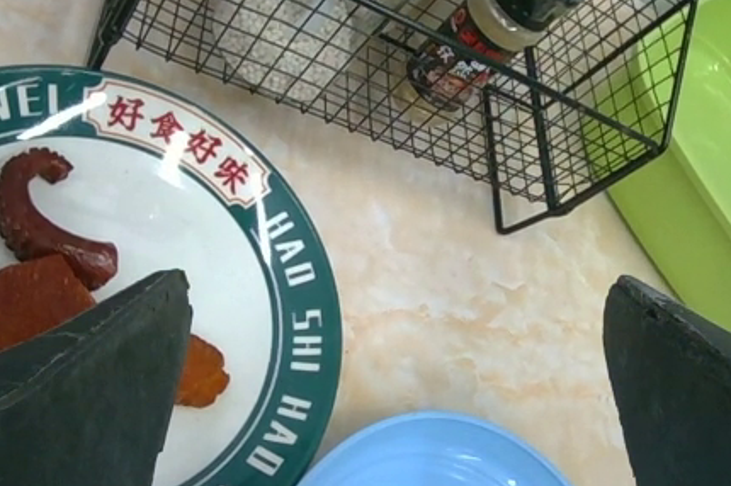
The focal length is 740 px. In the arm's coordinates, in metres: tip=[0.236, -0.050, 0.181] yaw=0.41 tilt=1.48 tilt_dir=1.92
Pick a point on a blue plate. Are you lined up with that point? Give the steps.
Blue plate: at (434, 483)
Going straight down, the gripper lands at: (128, 470)
Error right in the picture ≈ 0.131 m
Error up in the picture ≈ 0.010 m
Picture right, in the arm's axes = (cos(yaw), sin(yaw)) = (cos(0.41), sin(0.41)) = (0.917, 0.399)
Picture up, in the arm's axes = (-sin(yaw), cos(yaw)) = (-0.399, 0.917)
Move = error right × picture right + error up × picture up = 0.131 × (0.917, 0.399) + 0.010 × (-0.399, 0.917) = (0.116, 0.061) m
New position = tip + move = (0.236, -0.050) + (0.116, 0.061) = (0.352, 0.011) m
Length of the move = √(0.116² + 0.061²) = 0.131 m
Lined up (within 0.02 m)? 0.131 ≥ 0.02, so no
